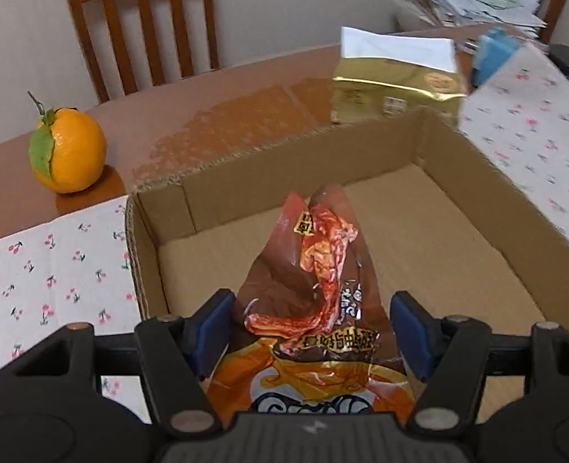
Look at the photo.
Guess how far pixel (541, 290) is from the lens. In millimeters, please. A rough figure will do.
Answer: 257 millimeters
What's the additional depth of pixel (445, 288) compared with pixel (240, 297) in millimeters? A rough figure will do.
Answer: 138 millimeters
depth check: pixel (56, 219) vs pixel (59, 80), which is farther
Answer: Pixel (59, 80)
